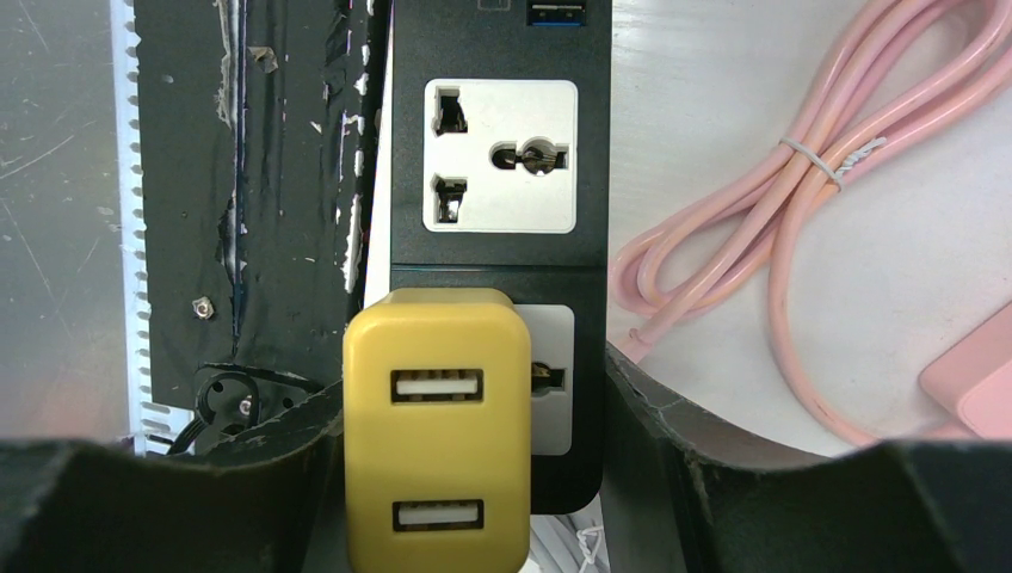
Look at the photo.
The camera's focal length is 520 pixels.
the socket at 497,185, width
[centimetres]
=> Roughly 3.3 centimetres
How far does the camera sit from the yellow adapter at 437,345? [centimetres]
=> Roughly 6.9 centimetres
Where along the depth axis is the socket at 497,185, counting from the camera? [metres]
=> Roughly 0.113 metres
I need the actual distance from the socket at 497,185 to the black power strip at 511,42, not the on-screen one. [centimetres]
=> Roughly 3.1 centimetres
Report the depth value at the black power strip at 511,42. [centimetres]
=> Roughly 11.2 centimetres
